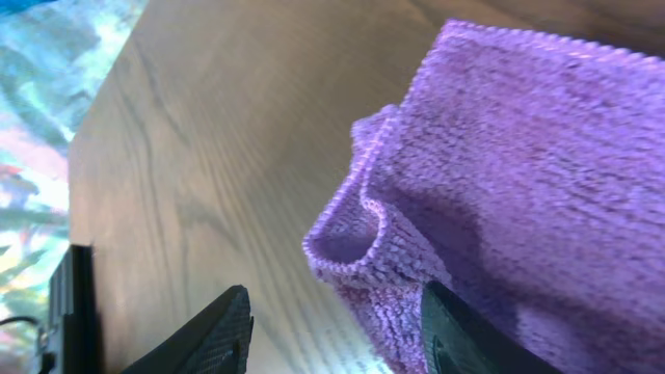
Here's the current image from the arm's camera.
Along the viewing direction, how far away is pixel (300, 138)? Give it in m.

0.222 m.

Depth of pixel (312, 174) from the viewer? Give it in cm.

20.6 cm.

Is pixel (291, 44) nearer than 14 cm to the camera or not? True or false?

False.

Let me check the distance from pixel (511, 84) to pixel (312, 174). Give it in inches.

5.2 in.

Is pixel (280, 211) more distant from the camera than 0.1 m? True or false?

True.

